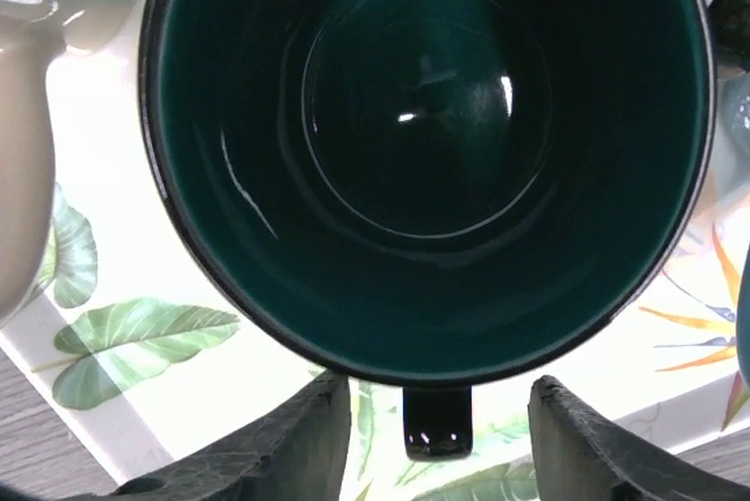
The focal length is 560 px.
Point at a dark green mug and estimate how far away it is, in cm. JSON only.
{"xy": [426, 156], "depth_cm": 15.7}
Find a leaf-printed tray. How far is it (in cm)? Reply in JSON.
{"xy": [155, 370], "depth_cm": 19.7}
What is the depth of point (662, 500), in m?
0.066
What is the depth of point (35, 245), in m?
0.097
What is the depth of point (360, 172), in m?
0.156
